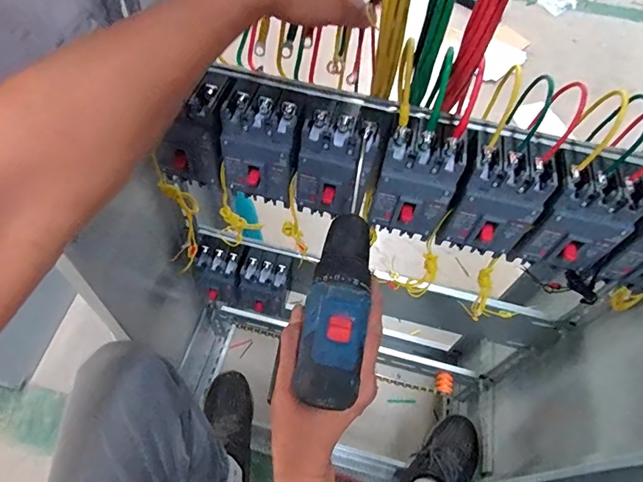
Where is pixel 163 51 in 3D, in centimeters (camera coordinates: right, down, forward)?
(-10.6, -12.7, 28.3)

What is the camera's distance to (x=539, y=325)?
70.0 cm

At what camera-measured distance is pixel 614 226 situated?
16.44 inches

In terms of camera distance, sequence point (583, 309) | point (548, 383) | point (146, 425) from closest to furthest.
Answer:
point (146, 425), point (583, 309), point (548, 383)

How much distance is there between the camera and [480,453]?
3.060 ft

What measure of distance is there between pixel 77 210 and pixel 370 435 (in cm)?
112.1

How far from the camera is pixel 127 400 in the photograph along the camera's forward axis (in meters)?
0.477

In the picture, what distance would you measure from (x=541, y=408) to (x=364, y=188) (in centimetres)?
59.6

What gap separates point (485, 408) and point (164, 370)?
765 millimetres

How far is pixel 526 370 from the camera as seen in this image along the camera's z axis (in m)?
0.857

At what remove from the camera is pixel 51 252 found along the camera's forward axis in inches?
10.05

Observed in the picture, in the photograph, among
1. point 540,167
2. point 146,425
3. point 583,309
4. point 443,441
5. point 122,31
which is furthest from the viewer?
point 443,441

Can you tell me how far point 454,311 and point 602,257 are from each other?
0.392 m

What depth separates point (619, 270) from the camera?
46.0 cm

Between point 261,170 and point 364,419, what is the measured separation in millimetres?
961

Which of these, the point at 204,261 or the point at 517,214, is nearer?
the point at 517,214

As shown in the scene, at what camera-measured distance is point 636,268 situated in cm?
45.0

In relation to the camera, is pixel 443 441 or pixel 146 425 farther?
pixel 443 441

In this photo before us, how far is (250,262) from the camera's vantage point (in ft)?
2.324

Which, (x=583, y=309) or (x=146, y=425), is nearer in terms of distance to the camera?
(x=146, y=425)

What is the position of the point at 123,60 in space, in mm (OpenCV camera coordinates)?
(-125, -114, 266)

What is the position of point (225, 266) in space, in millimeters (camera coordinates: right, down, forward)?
(-161, 42, 709)

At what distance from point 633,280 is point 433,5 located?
358mm
